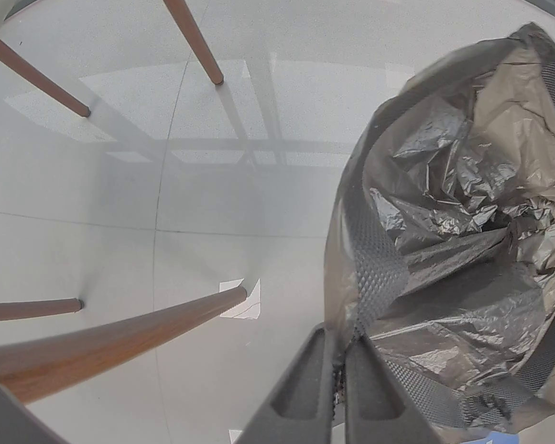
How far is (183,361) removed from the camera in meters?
0.43

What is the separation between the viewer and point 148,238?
47.1cm

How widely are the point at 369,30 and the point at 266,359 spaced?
0.74 metres

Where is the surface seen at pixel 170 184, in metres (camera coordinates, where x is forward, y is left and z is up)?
(0.475, 0.211, 0.069)

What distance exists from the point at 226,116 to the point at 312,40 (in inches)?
10.33

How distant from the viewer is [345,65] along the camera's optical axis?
452 mm

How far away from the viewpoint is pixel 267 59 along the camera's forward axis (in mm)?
472

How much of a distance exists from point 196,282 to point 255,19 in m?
0.59

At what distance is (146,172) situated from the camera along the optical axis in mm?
484

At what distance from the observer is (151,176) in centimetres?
48.2

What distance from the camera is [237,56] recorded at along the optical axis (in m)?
0.48

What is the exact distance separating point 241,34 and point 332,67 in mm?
233

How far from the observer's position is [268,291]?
0.44 m

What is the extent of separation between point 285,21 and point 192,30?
0.27m

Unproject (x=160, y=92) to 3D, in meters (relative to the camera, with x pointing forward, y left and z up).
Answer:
(0.496, 0.273, 0.277)

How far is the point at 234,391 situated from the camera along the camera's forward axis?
1.370ft

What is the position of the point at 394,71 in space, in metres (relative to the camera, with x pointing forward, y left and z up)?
(0.440, -0.246, 0.332)

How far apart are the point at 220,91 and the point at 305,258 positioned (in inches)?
14.91
